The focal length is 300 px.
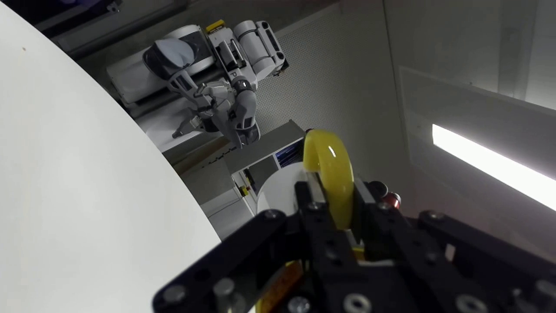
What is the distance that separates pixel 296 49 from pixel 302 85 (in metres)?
0.326

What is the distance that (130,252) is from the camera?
1.226 feet

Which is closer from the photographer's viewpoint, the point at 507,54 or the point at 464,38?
the point at 507,54

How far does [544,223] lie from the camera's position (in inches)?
82.43

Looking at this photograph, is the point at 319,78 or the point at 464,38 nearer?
the point at 464,38

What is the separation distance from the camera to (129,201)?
44.3 cm

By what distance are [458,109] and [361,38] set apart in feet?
3.798

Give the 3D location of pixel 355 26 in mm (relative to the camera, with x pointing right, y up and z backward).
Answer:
(771, 1210, -2781)

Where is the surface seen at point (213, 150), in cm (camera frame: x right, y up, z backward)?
(-55.9, 5.5, -278.8)

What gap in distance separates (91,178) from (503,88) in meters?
2.548

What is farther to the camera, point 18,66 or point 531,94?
point 531,94

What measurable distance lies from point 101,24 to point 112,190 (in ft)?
8.040

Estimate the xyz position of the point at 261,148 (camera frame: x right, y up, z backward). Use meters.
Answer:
(-0.107, 0.066, -2.585)

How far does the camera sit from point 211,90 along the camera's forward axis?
113.0 cm

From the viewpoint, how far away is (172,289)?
0.087 meters

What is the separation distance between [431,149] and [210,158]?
213.5cm

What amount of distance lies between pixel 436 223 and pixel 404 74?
9.144 ft

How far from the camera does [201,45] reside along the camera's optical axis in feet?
5.766

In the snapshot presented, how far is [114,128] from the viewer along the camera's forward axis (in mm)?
545

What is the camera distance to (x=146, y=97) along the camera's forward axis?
1903 mm

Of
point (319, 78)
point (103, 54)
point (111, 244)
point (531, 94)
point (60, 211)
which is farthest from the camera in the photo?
point (319, 78)

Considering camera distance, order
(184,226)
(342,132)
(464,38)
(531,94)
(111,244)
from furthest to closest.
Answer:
(342,132) → (464,38) → (531,94) → (184,226) → (111,244)

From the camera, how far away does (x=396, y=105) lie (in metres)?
3.138
